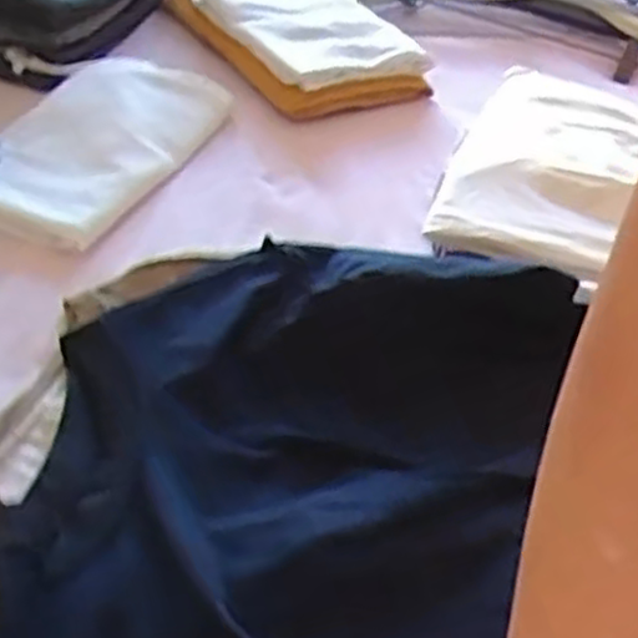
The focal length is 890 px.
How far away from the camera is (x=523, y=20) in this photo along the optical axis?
3.278ft

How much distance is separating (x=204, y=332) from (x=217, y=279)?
0.178ft

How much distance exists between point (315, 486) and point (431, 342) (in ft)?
0.412

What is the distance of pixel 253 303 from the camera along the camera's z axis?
57.2cm

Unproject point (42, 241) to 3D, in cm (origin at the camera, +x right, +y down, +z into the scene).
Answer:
(-19.6, -5.5, 63.2)

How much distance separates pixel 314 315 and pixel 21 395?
186mm

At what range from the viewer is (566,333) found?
545 millimetres

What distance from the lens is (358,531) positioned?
17.43 inches

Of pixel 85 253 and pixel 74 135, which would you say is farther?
pixel 74 135

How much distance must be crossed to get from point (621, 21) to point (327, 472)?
0.766m

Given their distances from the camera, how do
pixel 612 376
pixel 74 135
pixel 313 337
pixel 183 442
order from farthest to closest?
pixel 74 135 > pixel 313 337 > pixel 183 442 > pixel 612 376

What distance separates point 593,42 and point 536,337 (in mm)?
552

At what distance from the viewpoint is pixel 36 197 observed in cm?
65.8

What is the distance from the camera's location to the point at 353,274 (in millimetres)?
579

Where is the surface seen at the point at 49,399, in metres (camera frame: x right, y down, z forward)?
(-0.158, 0.047, 0.517)

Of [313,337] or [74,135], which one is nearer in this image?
[313,337]

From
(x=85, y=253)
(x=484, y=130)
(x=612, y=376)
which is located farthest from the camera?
(x=484, y=130)

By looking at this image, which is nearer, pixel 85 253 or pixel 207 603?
pixel 207 603

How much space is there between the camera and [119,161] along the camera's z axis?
69.4 cm

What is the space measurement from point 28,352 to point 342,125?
38.7 cm

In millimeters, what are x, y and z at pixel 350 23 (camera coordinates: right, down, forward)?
(32, -296, 907)

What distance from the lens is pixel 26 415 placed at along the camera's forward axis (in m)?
0.506

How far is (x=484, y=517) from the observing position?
458 millimetres
